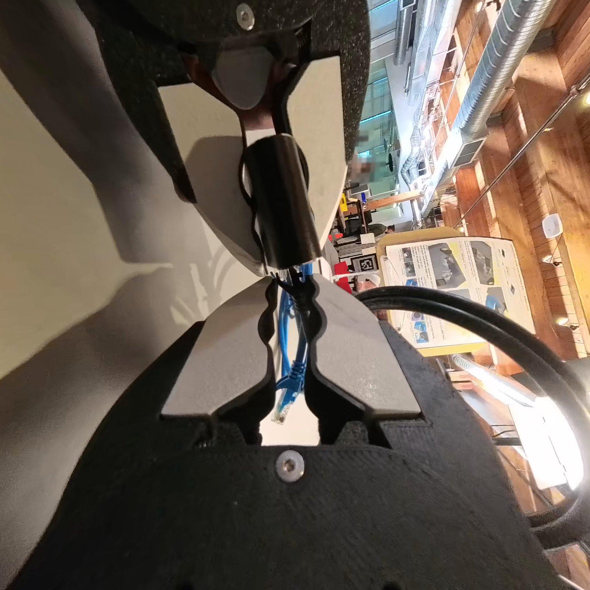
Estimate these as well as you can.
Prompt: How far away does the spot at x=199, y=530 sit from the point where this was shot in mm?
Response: about 42 millimetres

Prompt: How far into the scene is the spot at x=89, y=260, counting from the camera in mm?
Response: about 106 millimetres

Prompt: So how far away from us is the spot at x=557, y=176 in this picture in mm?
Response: about 2796 millimetres

